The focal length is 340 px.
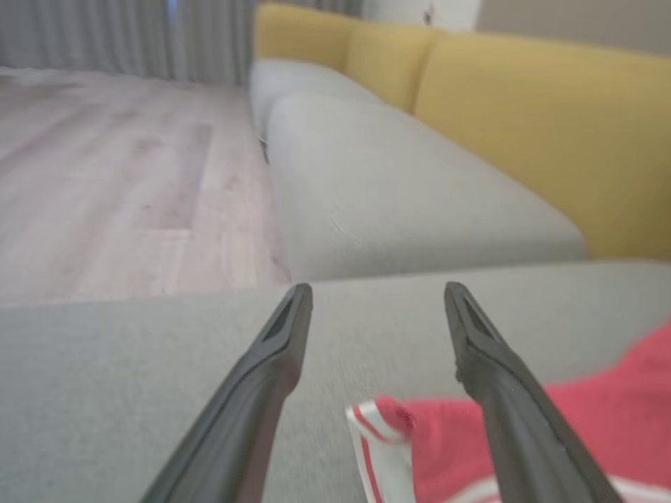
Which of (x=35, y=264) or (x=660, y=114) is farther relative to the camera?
(x=35, y=264)

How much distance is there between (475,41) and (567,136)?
0.612 meters

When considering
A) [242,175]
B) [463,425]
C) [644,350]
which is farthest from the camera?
[242,175]

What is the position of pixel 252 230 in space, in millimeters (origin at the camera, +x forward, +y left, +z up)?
(1139, 264, 66)

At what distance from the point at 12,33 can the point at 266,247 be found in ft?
10.362

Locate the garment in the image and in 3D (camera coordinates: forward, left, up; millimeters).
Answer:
(661, 412), at (212, -238, -118)

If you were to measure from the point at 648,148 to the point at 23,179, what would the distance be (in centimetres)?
177.8

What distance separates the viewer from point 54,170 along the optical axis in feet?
4.374

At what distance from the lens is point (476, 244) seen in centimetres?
55.1

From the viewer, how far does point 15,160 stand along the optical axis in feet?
4.474

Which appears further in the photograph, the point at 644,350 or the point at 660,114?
the point at 660,114

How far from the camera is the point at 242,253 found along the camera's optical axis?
3.359 feet

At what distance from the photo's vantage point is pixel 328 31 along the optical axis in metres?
2.312

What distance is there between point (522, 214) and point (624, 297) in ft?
0.899

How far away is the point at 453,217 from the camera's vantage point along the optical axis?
1.891 feet

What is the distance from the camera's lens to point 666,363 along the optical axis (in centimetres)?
25.6

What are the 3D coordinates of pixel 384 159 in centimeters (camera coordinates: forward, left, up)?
(74.4, -10.6, 20.0)

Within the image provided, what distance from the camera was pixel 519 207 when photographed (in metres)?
0.647
